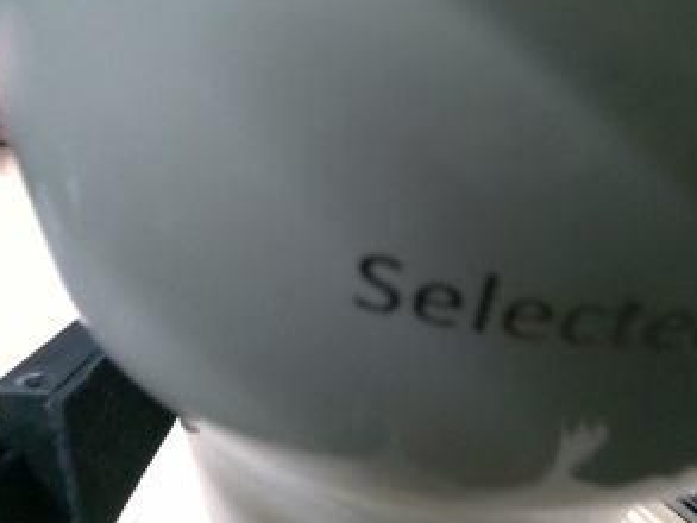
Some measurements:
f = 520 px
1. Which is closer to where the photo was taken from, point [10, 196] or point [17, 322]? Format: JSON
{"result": "point [17, 322]"}
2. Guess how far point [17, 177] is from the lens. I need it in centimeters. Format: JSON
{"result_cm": 36.8}
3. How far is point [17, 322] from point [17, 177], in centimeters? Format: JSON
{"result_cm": 16.5}
